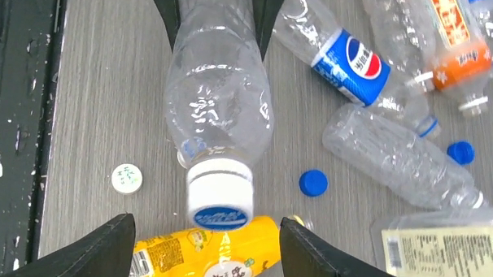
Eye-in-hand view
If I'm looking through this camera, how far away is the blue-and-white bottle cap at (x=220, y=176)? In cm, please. about 15.6 centimeters
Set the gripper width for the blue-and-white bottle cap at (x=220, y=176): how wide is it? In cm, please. about 2.9 centimeters
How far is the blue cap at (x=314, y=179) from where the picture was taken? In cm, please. about 39.4 centimeters
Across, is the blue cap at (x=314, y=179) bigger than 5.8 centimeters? no
